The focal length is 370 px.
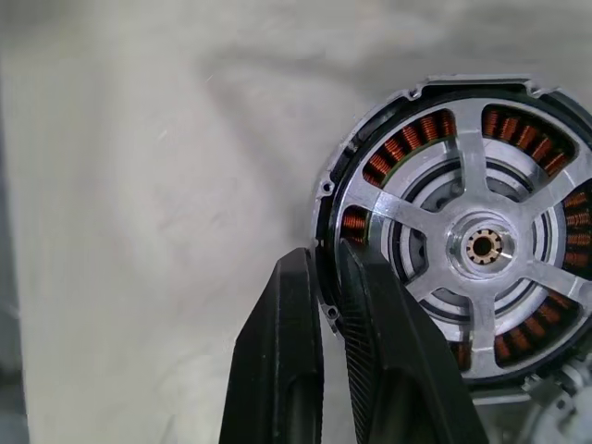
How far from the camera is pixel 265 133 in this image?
0.438 ft

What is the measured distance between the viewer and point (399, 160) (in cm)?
10.0

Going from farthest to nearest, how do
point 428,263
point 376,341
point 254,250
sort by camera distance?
point 254,250 > point 428,263 > point 376,341

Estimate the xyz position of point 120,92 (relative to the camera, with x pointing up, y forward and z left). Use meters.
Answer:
(0.049, 0.137, 0.064)

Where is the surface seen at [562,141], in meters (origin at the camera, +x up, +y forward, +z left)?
(0.021, 0.097, -0.073)

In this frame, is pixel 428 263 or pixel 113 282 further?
pixel 113 282

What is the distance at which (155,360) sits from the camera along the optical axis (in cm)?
13.2

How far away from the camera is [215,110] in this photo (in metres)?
0.14

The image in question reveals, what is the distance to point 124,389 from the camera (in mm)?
133

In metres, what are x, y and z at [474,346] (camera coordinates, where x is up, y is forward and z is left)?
(-0.033, 0.097, -0.049)

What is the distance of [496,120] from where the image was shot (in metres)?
0.10

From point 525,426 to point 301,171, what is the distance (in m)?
0.10

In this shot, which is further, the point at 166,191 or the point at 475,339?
the point at 166,191

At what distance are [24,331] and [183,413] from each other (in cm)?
6.7

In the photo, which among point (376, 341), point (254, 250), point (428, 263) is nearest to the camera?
point (376, 341)

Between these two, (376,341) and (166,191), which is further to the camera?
(166,191)

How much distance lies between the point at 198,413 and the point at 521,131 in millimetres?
139

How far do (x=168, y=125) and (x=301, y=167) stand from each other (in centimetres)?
5.2

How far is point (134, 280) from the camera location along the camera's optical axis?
134mm

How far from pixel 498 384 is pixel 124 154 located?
0.14 meters

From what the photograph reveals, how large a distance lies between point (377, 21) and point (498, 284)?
101 mm

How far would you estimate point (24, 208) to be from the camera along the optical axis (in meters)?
0.14

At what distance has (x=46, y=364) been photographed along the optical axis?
0.441 feet
